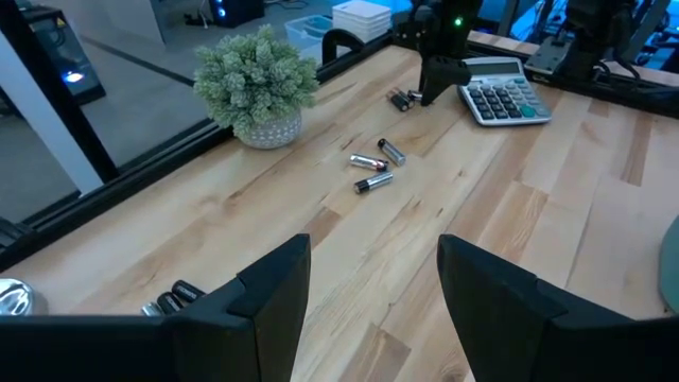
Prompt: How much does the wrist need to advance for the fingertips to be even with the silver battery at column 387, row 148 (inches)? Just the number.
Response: 14.4

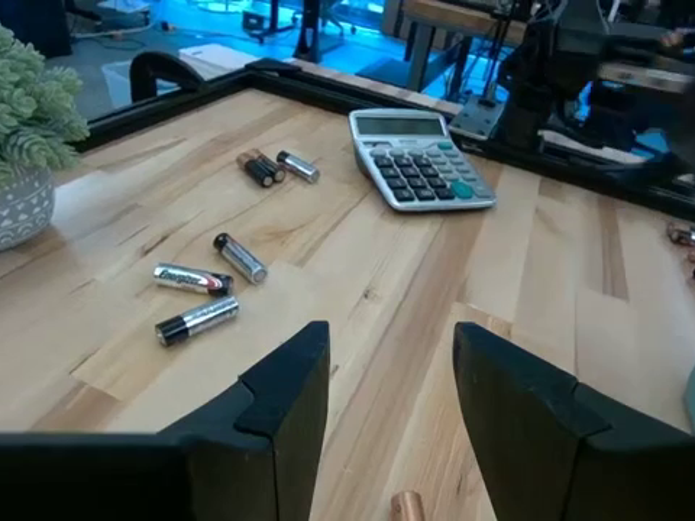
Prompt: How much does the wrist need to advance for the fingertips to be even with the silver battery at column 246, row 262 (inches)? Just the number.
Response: 8.3

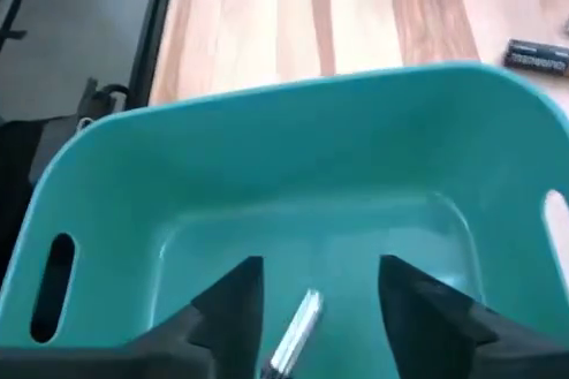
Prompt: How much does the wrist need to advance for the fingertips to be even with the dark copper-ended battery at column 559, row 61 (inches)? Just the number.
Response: 5.0

